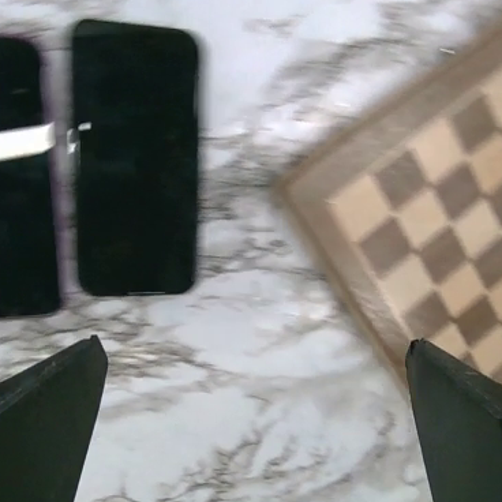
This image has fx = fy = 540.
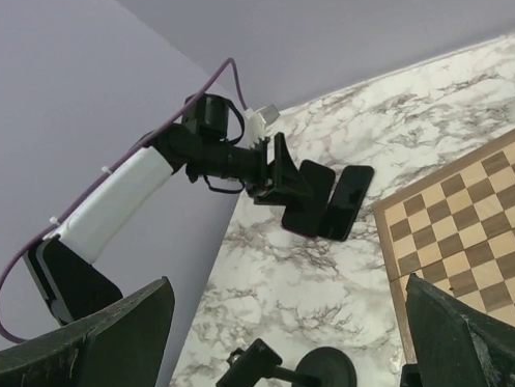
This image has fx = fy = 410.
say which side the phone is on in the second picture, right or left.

Right

